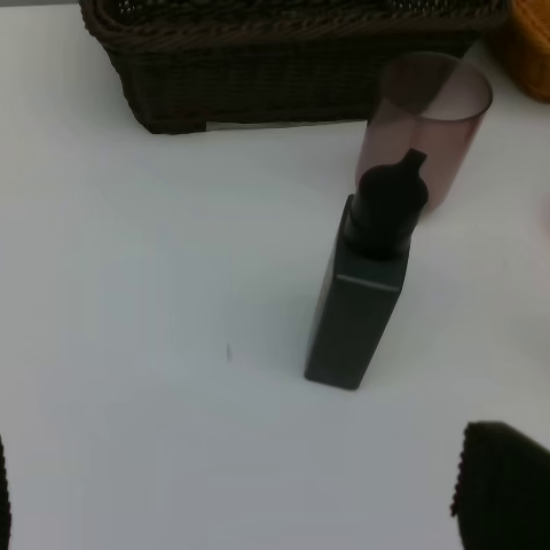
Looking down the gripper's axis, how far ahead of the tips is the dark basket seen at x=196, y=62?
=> Roughly 15.2 inches.
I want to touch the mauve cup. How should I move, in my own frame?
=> The fingertips need to go 5.7 inches to the right, 0.2 inches up and 14.6 inches forward.
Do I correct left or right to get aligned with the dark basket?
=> Left for the dark basket.
